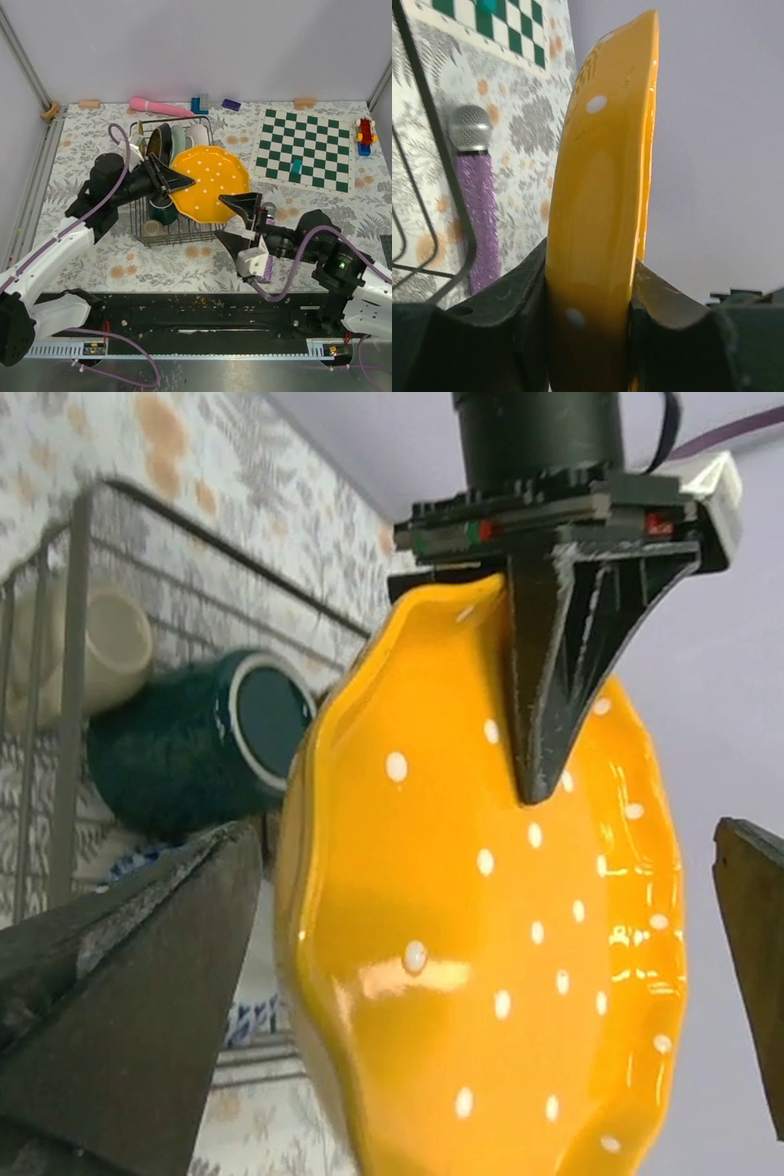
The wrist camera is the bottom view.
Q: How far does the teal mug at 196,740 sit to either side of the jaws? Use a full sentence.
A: To be in line with the teal mug at 196,740, the fingertips should slide 0.135 m left.
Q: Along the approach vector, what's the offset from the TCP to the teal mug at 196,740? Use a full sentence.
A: To be level with the teal mug at 196,740, the gripper must still advance 0.157 m.
